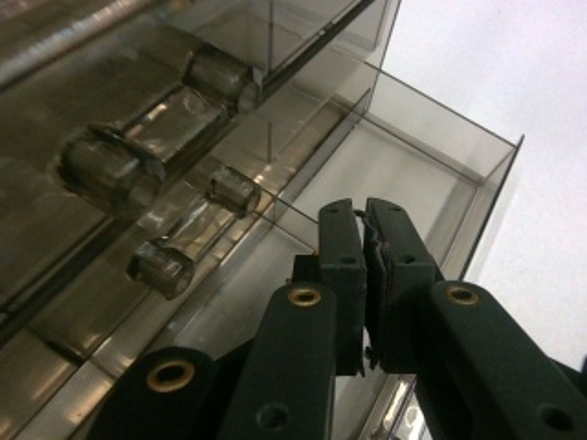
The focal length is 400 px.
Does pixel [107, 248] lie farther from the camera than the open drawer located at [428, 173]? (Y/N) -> N.
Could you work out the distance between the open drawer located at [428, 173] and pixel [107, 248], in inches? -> I get 5.5 inches.
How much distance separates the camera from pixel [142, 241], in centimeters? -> Pixel [142, 241] sits about 8.5 centimeters away.
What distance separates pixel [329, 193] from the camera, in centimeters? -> Pixel [329, 193] sits about 16.5 centimeters away.
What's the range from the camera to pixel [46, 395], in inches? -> Pixel [46, 395] sits about 3.4 inches away.
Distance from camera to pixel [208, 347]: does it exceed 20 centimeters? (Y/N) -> N.
